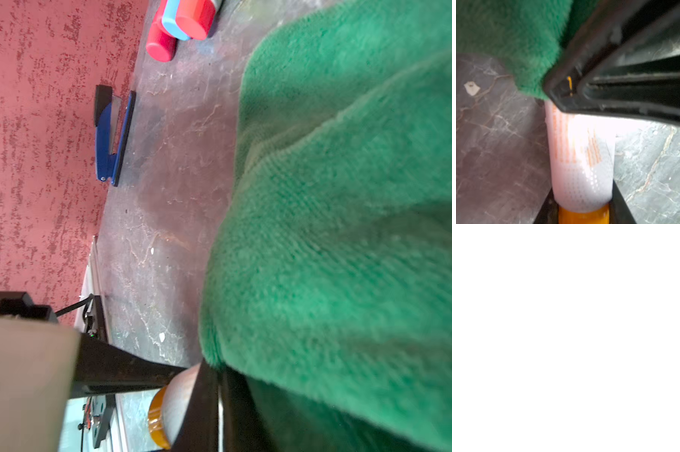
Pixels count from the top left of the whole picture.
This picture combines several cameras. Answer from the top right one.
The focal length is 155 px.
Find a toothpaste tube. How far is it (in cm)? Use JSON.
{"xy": [580, 165], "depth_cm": 7.0}
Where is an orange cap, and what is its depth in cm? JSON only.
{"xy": [583, 223], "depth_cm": 6.8}
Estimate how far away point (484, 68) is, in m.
0.082
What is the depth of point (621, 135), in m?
0.097
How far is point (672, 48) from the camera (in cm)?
9.0
